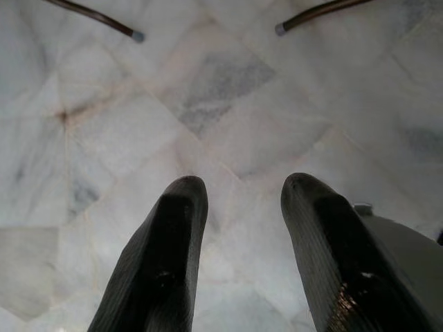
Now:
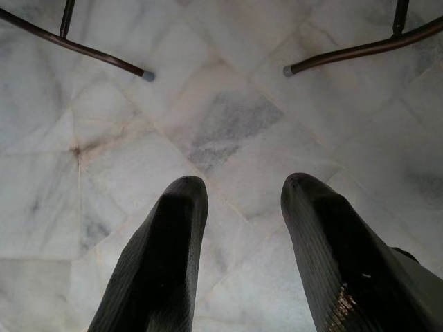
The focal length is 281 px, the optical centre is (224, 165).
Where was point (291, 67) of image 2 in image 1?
[283, 24]
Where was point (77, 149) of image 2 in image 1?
[64, 114]
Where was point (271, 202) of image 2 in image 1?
[264, 160]
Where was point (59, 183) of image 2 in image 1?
[45, 149]
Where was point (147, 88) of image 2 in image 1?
[137, 50]
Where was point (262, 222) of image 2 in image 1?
[255, 180]
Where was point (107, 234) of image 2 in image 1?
[96, 198]
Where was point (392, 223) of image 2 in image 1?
[383, 177]
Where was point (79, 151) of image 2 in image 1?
[65, 115]
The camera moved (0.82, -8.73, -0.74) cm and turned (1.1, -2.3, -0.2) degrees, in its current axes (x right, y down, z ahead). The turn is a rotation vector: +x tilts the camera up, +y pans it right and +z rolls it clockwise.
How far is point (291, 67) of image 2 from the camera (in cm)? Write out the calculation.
In image 1: (283, 24)
Lens distortion: small
Corrected for the turn = (283, 24) rotated by (-1.1, 2.3, 0.2) degrees = (295, 30)
Parallax in y = 30 − 67 = -37 px
Pixels from centre = 30 − 165 = -135 px
Depth = (focal length × move down − pixels from centre × move ahead) / parallax = (281 × (-8.73) − (-135) × (-0.74)) / (-37) = (-2453.13 − 99.9) / (-37) = -2553.03 / (-37) = 69.0 cm
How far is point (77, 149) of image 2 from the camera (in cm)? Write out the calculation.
In image 1: (64, 114)
Lens distortion: small
Corrected for the turn = (64, 114) rotated by (-1.1, 2.3, 0.2) degrees = (79, 120)
Parallax in y = 120 − 149 = -29 px
Pixels from centre = 120 − 165 = -45 px
Depth = (focal length × move down − pixels from centre × move ahead) / parallax = (281 × (-8.73) − (-45) × (-0.74)) / (-29) = (-2453.13 − 33.3) / (-29) = -2486.43 / (-29) = 85.7 cm
